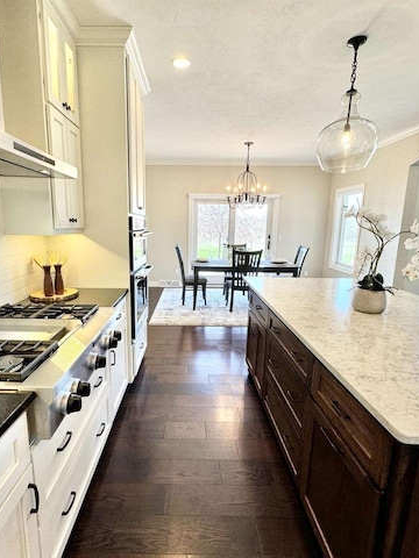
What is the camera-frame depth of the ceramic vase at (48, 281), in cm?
210.7
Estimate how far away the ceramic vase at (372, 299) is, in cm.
179.6
